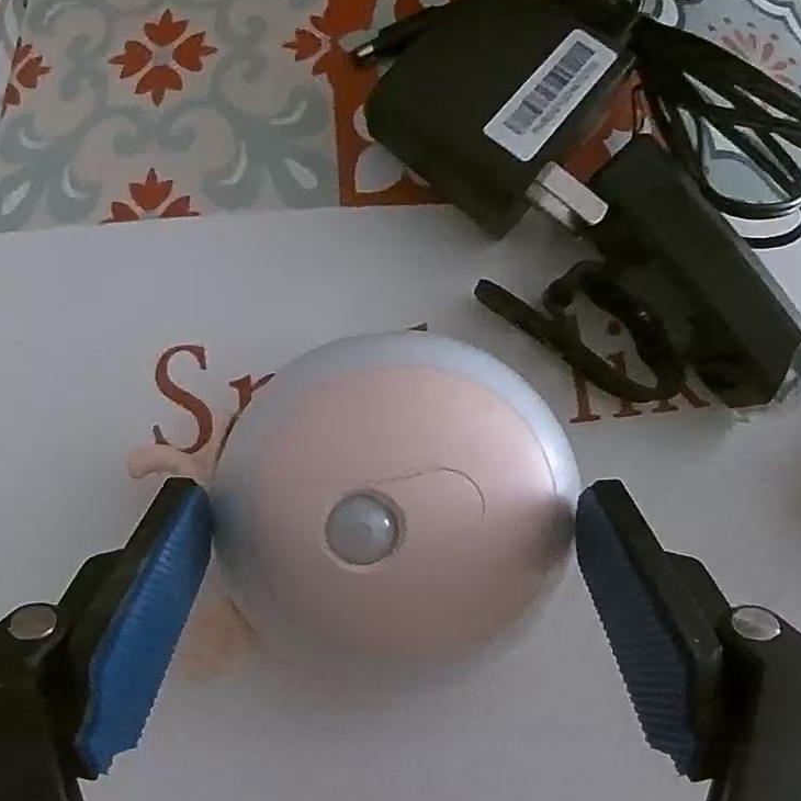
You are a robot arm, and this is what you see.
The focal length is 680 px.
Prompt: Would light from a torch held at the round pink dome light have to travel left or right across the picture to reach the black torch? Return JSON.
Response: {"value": "right"}

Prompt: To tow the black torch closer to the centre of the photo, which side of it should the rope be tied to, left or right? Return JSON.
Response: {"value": "left"}

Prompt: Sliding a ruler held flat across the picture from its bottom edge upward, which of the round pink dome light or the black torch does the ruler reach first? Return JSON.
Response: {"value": "the round pink dome light"}

